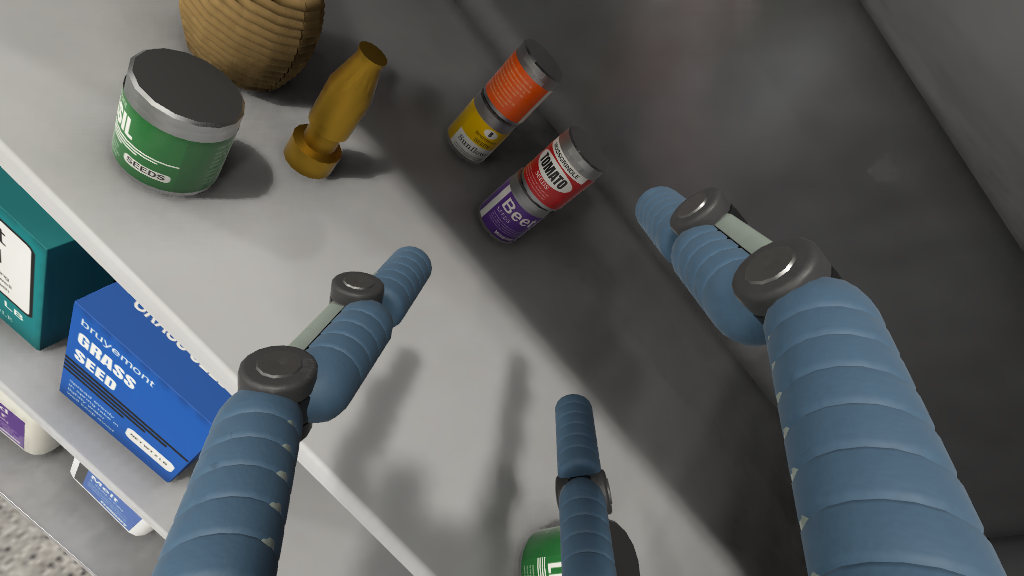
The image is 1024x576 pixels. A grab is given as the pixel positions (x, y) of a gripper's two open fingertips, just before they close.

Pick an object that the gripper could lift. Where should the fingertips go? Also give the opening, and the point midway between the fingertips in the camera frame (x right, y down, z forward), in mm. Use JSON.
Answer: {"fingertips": [[89, 96], [251, 157]], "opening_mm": 71, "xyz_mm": [-176, -84, 239]}

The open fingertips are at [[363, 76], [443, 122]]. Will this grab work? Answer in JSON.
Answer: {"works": false, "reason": "finger_hits_object"}

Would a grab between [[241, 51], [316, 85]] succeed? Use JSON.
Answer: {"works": false, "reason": "misses"}

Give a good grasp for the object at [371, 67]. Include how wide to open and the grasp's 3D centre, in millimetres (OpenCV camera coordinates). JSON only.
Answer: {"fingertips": [[309, 65], [383, 118]], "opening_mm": 50, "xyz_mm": [-102, -121, 282]}

